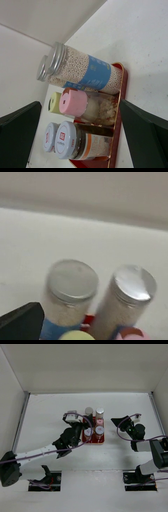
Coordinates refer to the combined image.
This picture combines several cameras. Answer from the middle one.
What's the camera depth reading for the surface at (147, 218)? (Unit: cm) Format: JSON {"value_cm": 72.5}
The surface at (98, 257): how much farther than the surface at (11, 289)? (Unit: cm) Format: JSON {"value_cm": 11.0}
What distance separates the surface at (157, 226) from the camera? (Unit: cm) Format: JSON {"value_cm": 74.8}
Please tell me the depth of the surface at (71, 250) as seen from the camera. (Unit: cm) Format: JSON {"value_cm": 58.5}
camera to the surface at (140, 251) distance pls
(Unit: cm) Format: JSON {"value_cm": 64.7}
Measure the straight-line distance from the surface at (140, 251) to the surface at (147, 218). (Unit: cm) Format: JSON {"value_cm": 12.2}
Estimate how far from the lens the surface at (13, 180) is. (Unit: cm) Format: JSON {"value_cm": 61.3}
